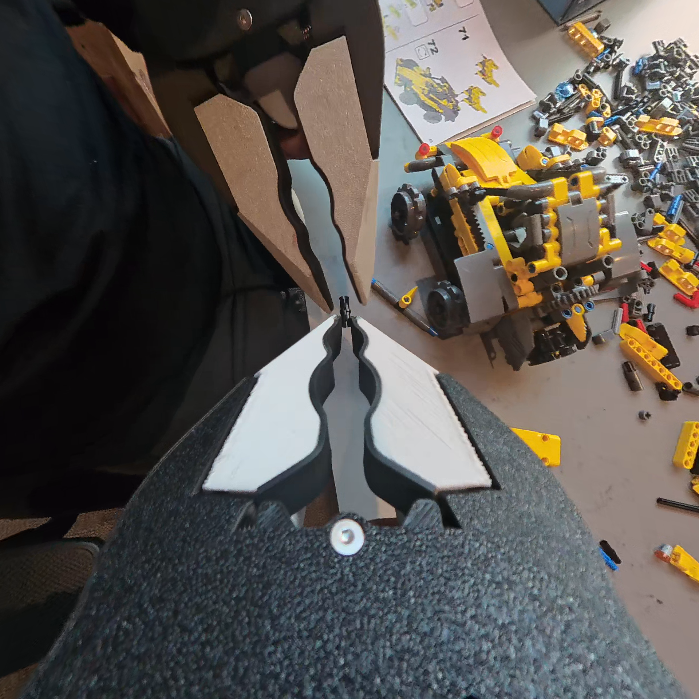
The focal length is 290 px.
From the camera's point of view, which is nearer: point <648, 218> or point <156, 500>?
For point <648, 218> versus point <156, 500>, closer to the camera is point <156, 500>.
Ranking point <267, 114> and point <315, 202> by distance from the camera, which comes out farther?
In terms of distance to the camera, between point <267, 114> and point <315, 202> the larger belongs to point <315, 202>.
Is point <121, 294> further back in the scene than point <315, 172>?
No
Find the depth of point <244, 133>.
Looking through the camera, point <244, 133> is about 122 millimetres away.
